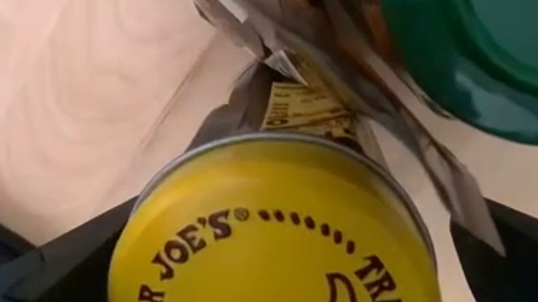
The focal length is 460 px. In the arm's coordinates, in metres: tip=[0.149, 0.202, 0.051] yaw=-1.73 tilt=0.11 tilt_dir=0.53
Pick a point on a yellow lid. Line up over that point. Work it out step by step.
Yellow lid: at (273, 289)
Spot straight below the gripper: (312, 218)
Error right in the image ~ -0.006 m
Error up in the image ~ 0.012 m, ignoring height (the point only appears below the landing spot because of the viewpoint)
Image right, in the arm's axes = (cos(yaw), sin(yaw)) = (cos(-1.73), sin(-1.73)) = (-0.159, -0.987)
Image up, in the arm's axes = (-sin(yaw), cos(yaw)) = (0.987, -0.159)
Move = error right * image right + error up * image up = -0.006 * (-0.159, -0.987) + 0.012 * (0.987, -0.159) = (0.013, 0.004) m
New position = tip + move = (0.149, 0.202) + (0.013, 0.004) = (0.162, 0.206) m
Length of the move = sqrt(0.013**2 + 0.004**2) = 0.014 m
Lined up before moving (within 0.02 m)? 0.014 < 0.02, so yes
